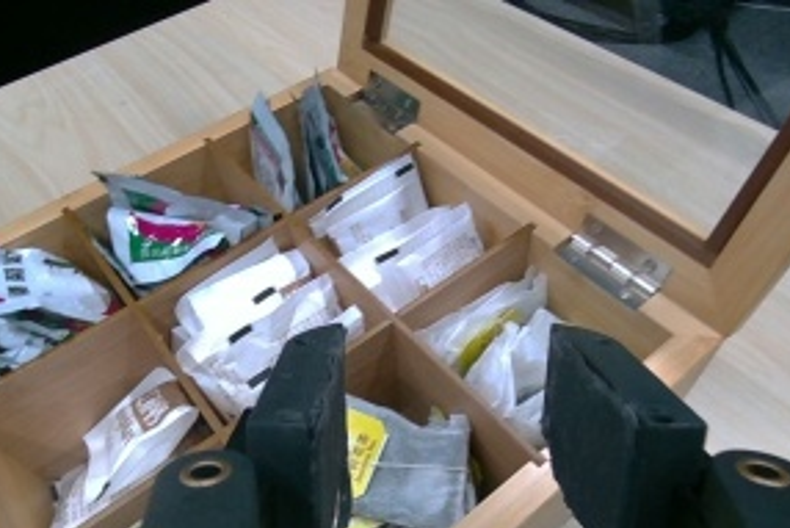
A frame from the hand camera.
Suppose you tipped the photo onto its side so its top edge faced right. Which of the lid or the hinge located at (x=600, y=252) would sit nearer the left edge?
the hinge
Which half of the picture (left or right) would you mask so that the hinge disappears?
right
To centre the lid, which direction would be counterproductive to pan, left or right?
left
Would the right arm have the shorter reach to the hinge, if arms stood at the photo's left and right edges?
yes
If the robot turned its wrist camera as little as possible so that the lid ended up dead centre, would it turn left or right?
right
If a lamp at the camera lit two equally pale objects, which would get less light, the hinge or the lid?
the lid
